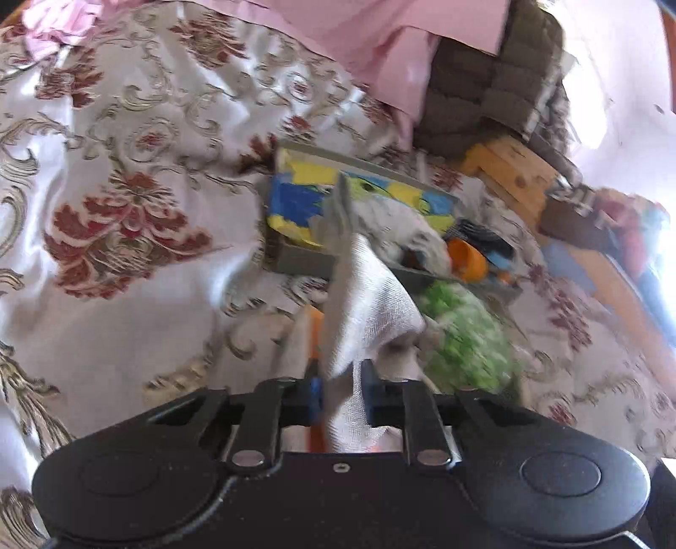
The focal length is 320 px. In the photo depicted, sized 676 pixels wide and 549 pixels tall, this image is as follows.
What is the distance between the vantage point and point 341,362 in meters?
0.13

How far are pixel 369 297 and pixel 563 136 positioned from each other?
1.01m

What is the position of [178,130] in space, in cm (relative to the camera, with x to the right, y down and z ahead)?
(-20.0, -19.7, 31.2)

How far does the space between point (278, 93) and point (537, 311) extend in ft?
1.75

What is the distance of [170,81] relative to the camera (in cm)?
31.3

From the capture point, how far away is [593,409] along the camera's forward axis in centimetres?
32.2

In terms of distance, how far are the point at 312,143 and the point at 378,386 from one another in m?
0.46

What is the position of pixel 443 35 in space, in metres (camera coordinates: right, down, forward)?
(0.250, -0.629, 0.552)

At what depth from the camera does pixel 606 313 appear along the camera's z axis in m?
0.43

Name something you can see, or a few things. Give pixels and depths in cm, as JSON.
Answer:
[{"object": "grey drawstring cloth pouch", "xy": [363, 308], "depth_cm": 14.0}]

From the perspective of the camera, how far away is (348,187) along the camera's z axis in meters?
0.30

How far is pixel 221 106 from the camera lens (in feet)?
1.20

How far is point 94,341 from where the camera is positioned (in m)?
0.12

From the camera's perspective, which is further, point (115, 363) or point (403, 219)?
point (403, 219)

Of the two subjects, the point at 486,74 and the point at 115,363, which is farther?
the point at 486,74

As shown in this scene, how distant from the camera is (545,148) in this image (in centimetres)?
66.8

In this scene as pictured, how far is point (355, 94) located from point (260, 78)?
0.20 meters

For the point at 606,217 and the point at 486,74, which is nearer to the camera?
the point at 606,217
